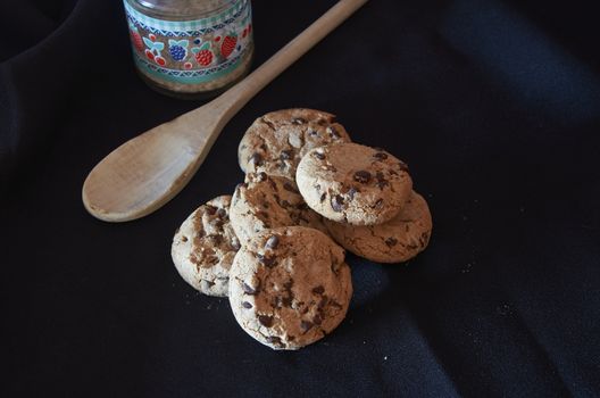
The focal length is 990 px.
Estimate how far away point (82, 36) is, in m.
0.56
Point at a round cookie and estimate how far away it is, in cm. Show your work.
Location: (290, 287)
Opposite edges: (242, 328), (336, 245)
Size in pixels = sqrt((336 - 242)^2 + (328 - 245)^2) = 125 px
True size ≈ 5.9 cm
Distance = focal length * true size / size in pixels = 990 * 5.9 / 125 = 46.7 cm
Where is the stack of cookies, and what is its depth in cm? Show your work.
Location: (299, 227)
Opposite edges: (206, 293), (385, 152)
Size in pixels = sqrt((385 - 206)^2 + (293 - 152)^2) = 228 px
True size ≈ 11.3 cm
Distance = focal length * true size / size in pixels = 990 * 11.3 / 228 = 49.1 cm
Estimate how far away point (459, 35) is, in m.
0.63
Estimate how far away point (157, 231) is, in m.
0.53
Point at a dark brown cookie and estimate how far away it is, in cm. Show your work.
Location: (286, 140)
Opposite edges: (238, 157), (338, 123)
Size in pixels = sqrt((338 - 238)^2 + (157 - 123)^2) = 106 px
True size ≈ 5.7 cm
Distance = focal length * true size / size in pixels = 990 * 5.7 / 106 = 53.2 cm
